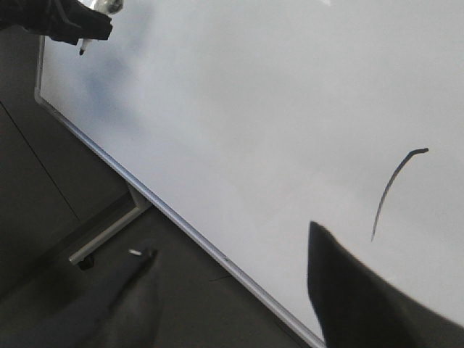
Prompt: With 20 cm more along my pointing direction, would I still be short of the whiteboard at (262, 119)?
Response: Yes

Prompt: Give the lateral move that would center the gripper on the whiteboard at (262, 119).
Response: 34 mm to the right, approximately.

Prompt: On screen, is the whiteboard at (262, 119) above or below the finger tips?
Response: In the photo, the whiteboard at (262, 119) is above the finger tips.

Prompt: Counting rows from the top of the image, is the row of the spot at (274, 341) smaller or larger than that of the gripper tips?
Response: The row number is larger for the spot at (274, 341).

